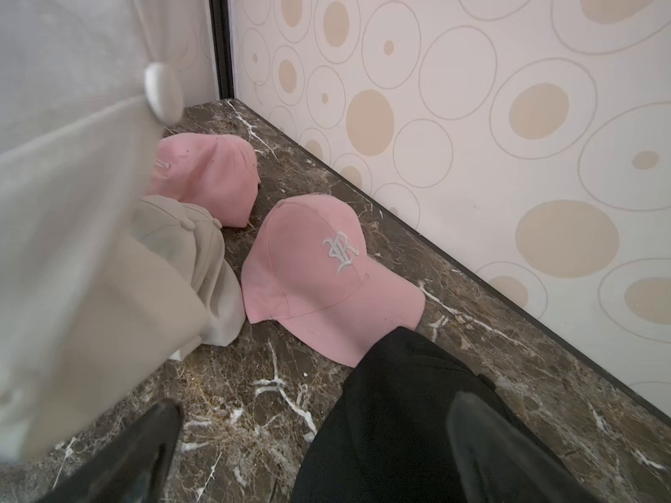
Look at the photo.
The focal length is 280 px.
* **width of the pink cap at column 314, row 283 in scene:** 147 mm
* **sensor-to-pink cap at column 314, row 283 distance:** 321 mm
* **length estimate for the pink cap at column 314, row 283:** 213 mm
